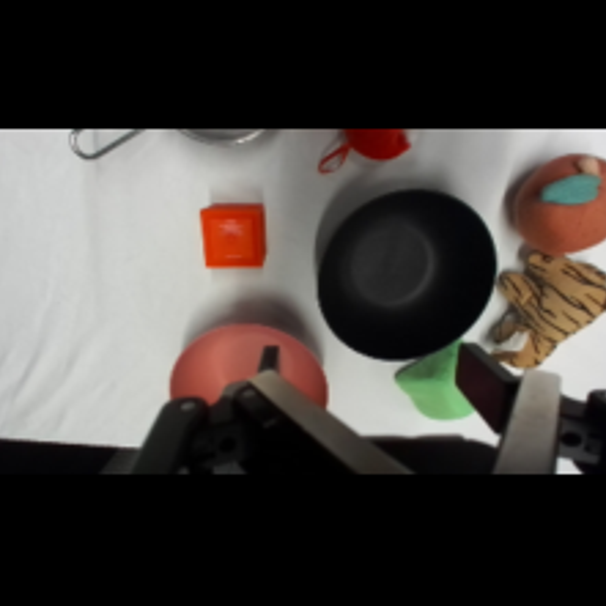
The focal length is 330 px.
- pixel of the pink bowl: <248, 363>
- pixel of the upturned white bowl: can't see any upturned white bowl
